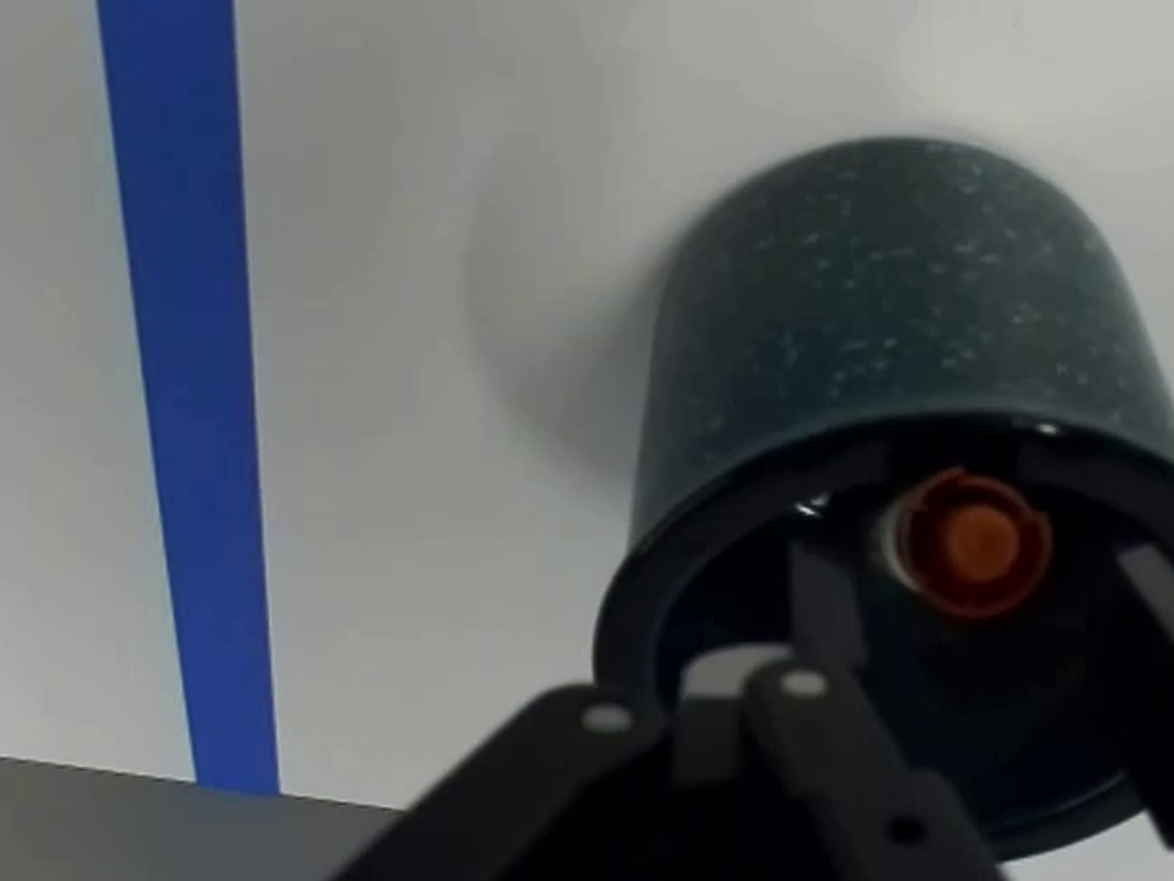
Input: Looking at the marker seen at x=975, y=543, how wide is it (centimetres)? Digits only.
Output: 2.0
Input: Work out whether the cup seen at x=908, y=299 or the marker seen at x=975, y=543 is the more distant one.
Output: cup
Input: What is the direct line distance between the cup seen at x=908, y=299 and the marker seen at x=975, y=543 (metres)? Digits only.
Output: 0.049
